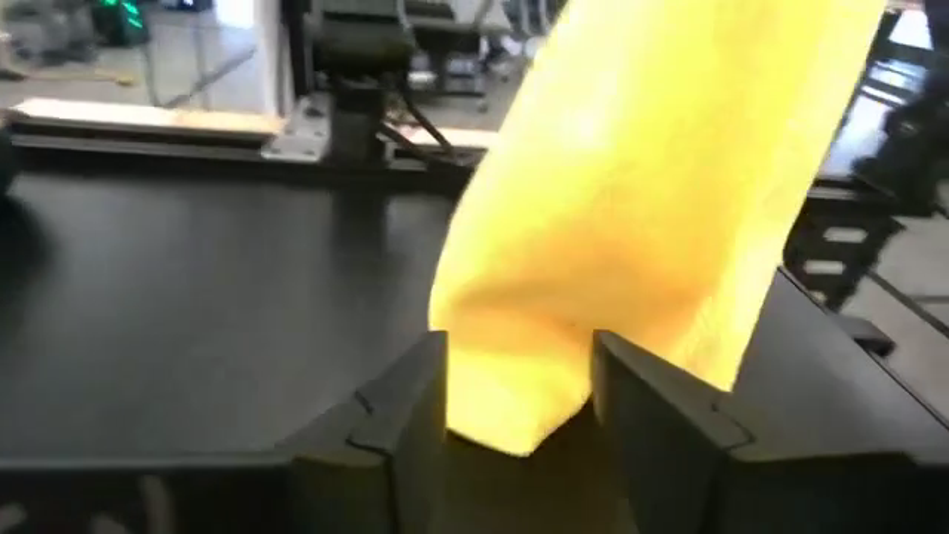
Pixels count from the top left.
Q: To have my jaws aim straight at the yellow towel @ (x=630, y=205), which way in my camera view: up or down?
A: up
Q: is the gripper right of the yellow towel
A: nope
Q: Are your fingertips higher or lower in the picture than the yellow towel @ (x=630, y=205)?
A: lower
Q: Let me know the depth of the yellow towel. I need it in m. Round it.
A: ~0.14 meters
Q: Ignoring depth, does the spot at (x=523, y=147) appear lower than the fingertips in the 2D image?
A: nope
